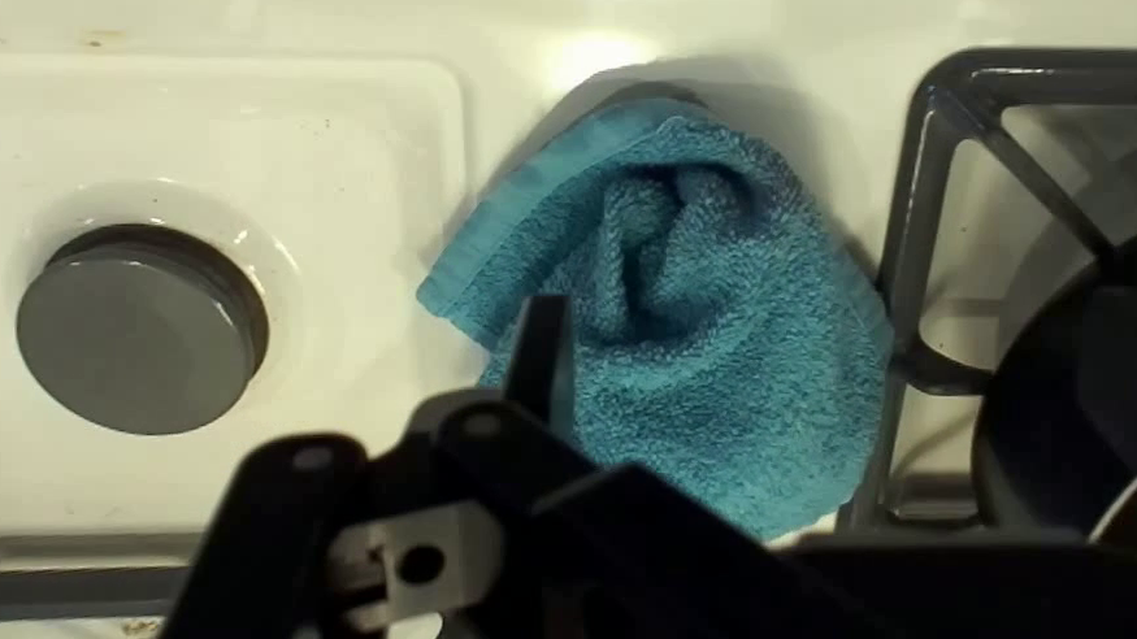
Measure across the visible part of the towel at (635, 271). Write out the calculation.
Actual size ≈ 15.4 cm
Edges: (495, 179), (878, 432)
Apparent size = √((878 - 495)² + (432 - 179)²) = 459 px
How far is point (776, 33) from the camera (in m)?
0.31
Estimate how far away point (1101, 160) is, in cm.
33.1
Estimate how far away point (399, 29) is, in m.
0.30
